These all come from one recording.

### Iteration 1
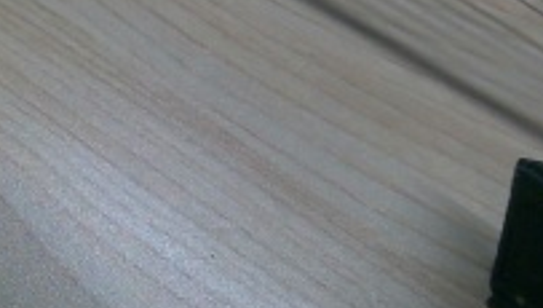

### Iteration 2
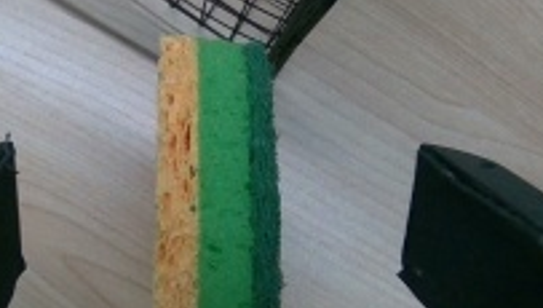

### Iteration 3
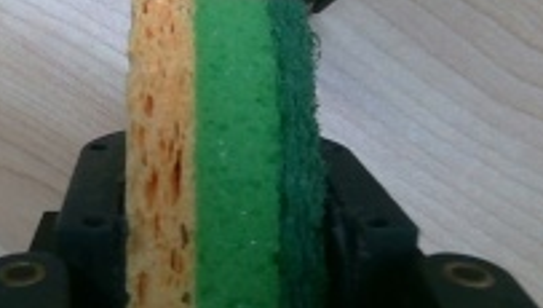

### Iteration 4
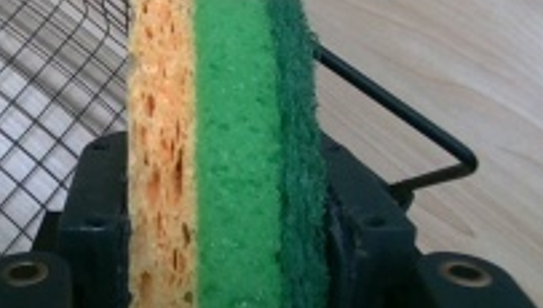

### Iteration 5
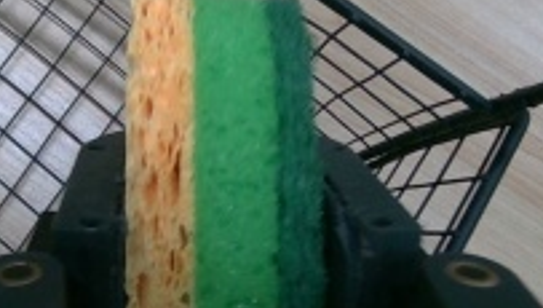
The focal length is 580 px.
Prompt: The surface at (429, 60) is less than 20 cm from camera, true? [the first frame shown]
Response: Yes

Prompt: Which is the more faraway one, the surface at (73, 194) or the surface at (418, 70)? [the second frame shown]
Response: The surface at (418, 70)

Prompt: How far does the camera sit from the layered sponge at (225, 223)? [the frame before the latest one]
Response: 7.5 cm

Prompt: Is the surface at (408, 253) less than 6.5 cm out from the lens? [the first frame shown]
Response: No

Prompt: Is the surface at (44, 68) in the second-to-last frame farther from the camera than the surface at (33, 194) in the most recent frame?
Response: Yes

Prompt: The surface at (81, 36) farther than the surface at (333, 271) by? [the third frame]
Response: 8.3 cm

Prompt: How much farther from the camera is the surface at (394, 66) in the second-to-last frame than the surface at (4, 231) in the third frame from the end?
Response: 14.1 cm

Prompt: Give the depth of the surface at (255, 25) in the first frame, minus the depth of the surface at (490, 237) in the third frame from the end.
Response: -6.8 cm

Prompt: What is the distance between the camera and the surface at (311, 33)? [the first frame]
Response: 12.2 cm

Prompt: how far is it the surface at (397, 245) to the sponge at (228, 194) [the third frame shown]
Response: 2.3 cm

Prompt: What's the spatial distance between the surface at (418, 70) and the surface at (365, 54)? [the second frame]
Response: 2.2 cm

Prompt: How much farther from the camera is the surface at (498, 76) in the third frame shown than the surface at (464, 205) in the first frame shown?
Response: 7.6 cm

